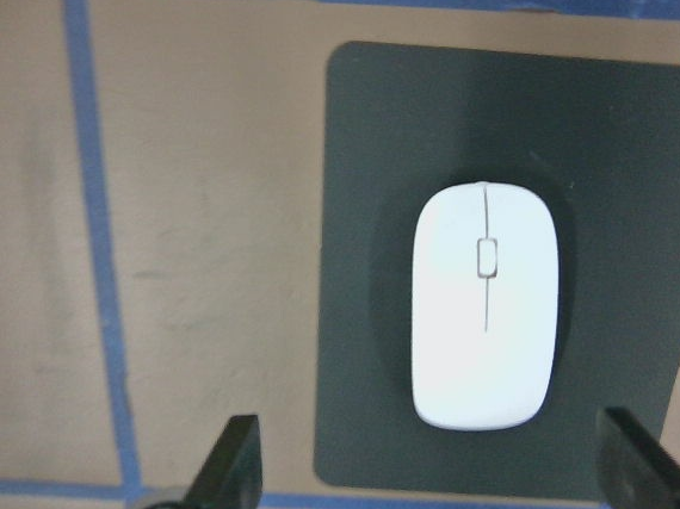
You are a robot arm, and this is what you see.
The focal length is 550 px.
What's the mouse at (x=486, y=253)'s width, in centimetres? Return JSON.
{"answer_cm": 5.9}
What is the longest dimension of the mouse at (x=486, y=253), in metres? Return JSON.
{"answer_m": 0.109}
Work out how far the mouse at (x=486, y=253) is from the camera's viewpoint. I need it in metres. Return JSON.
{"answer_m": 0.218}
